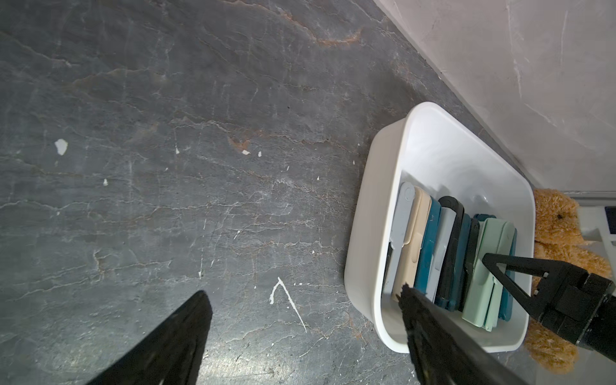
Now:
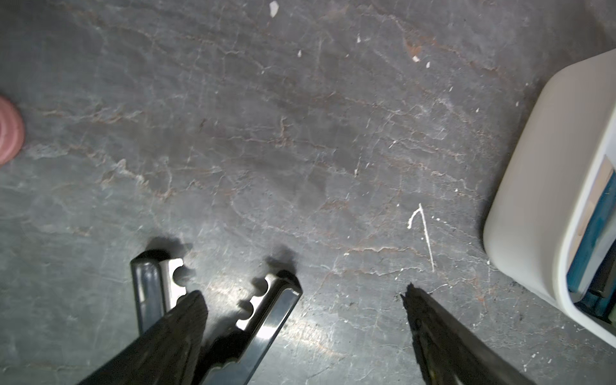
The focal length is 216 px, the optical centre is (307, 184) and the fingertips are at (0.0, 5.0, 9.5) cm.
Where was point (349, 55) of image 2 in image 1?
[169, 168]
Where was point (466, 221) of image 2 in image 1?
[329, 275]
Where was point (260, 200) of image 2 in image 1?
[80, 345]
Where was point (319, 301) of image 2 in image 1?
out of view
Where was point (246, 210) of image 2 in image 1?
[61, 364]
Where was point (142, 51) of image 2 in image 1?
out of view
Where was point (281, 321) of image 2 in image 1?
out of view
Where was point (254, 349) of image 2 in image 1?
out of view
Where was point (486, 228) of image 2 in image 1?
[344, 278]
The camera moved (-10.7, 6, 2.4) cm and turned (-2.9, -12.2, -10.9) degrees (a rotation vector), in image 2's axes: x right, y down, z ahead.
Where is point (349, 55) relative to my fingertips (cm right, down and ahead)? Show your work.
Match in image 1: (169, 168)
Lens distortion: small
Without the rotation = (169, 168) rotated by (2.9, 12.2, 10.9) degrees = (232, 140)
Shift in x = 232 − 349 = -117 px
Pixels from centre = 232 − 307 = -75 px
Depth = (focal length × move right − pixels from centre × move ahead) ÷ shift = (216 × (-10.7) − (-75) × 2.4) ÷ (-117) = (-2311.2 − (-180)) ÷ (-117) = -2131.2 ÷ (-117) = 18.2 cm
Right of the camera ≈ 3.6 cm
Down from the camera ≈ -10.2 cm
Offset = (right, down, depth) − fingertips = (3.6, -10.2, 18.2) − (0.0, 5.0, 9.5) = (3.6, -15.2, 8.7) cm
Is that point where the fingertips would close? no
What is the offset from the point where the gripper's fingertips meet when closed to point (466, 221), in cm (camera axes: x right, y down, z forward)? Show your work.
Match in image 1: (329, 275)
Lens distortion: small
Without the rotation = (329, 275) rotated by (2.9, 12.2, 10.9) degrees = (359, 272)
Shift in x = 359 − 466 = -107 px
Pixels from centre = 359 − 307 = 52 px
Depth = (focal length × move right − pixels from centre × move ahead) ÷ shift = (216 × (-10.7) − 52 × 2.4) ÷ (-107) = (-2311.2 − 124.8) ÷ (-107) = -2436 ÷ (-107) = 22.8 cm
Right of the camera ≈ 16.8 cm
Down from the camera ≈ 3.7 cm
Offset = (right, down, depth) − fingertips = (16.8, 3.7, 22.8) − (0.0, 5.0, 9.5) = (16.8, -1.3, 13.3) cm
Is that point where the fingertips would close? no
